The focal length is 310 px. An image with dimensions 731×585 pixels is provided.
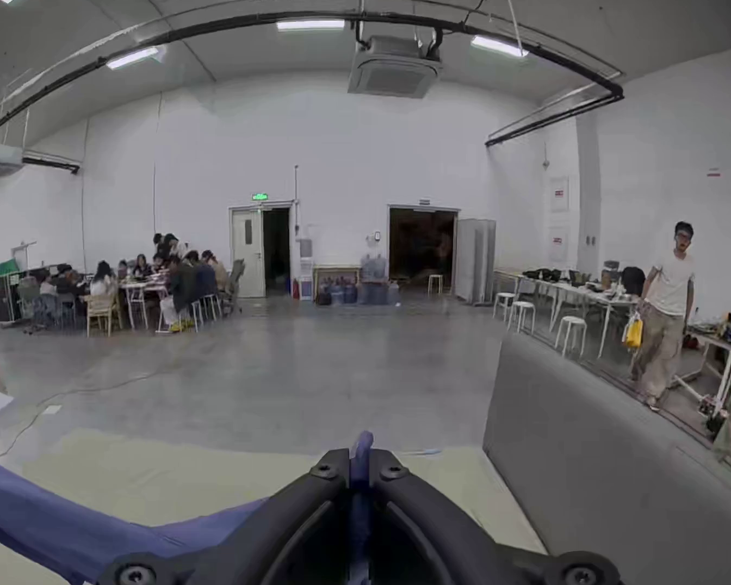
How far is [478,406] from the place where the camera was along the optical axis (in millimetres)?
2392

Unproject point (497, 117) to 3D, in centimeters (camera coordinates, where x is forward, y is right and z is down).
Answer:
(657.7, 329.7, -444.9)

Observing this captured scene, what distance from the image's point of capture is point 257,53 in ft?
16.152

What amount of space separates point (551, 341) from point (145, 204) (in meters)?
8.658

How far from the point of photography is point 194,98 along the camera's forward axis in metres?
5.665

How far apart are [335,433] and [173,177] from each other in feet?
22.465

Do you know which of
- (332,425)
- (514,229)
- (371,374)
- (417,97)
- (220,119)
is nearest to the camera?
(332,425)

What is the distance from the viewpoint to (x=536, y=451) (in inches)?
29.41

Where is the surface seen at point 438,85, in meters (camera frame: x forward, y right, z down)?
(6.285, 1.764, -5.009)

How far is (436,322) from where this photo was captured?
508.6 cm

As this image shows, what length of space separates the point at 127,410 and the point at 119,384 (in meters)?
0.659

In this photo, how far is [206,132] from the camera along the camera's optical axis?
5.886 meters

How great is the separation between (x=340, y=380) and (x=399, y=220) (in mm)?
5020

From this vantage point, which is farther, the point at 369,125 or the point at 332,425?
the point at 369,125

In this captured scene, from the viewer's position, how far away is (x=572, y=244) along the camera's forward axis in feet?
20.334

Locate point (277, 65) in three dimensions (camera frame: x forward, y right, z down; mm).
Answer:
(5511, -1882, -5070)

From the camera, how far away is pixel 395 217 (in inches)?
278.21

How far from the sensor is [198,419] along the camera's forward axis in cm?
202.9

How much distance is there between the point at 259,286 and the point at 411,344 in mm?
4208

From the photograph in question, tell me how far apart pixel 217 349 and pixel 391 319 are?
2.860 meters

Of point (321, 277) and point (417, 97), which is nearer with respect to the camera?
point (417, 97)

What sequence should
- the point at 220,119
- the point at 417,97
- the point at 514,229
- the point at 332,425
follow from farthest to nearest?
1. the point at 514,229
2. the point at 220,119
3. the point at 417,97
4. the point at 332,425
